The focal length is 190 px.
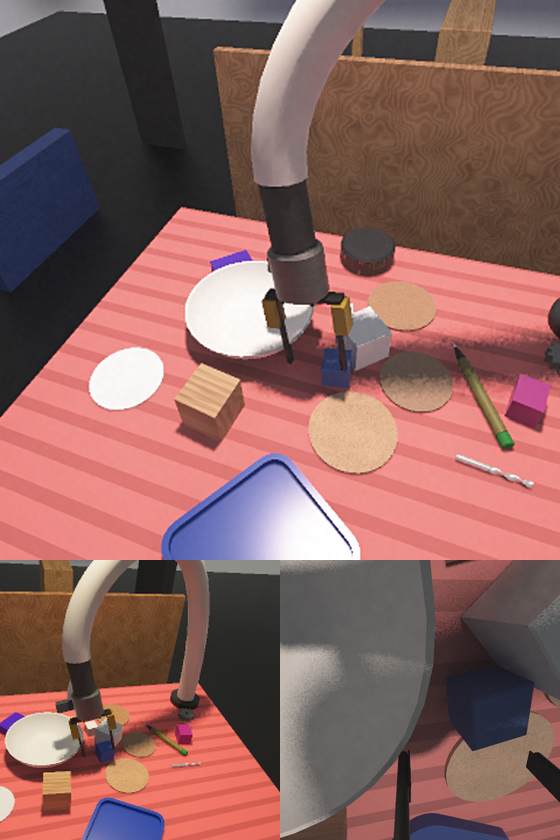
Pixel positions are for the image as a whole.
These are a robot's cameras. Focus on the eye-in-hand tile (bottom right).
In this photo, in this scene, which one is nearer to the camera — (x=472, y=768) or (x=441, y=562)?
(x=441, y=562)

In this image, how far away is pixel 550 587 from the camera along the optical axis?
0.236ft

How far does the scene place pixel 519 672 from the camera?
0.111m

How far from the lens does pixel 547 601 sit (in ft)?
0.224

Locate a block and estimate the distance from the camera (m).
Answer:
[489,705], 0.100 m

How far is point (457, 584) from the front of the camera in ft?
0.337

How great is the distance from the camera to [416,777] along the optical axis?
0.160 meters

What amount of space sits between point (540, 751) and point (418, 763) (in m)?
0.114

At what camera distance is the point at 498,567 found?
10.5cm

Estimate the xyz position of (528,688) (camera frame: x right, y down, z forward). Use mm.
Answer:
(54, -6, 102)

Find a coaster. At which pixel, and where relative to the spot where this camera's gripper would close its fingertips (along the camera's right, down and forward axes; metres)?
(496,763), offset (0.040, 0.024, 0.067)

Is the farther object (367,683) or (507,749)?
(507,749)

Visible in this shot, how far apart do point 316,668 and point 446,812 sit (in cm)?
18.2

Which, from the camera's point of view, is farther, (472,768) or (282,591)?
(472,768)

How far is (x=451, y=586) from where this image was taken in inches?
4.03

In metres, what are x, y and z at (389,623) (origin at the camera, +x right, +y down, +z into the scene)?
(-0.012, -0.030, 0.074)

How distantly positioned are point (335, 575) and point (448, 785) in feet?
0.551

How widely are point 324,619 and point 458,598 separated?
0.071 m

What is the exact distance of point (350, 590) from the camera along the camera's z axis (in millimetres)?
76
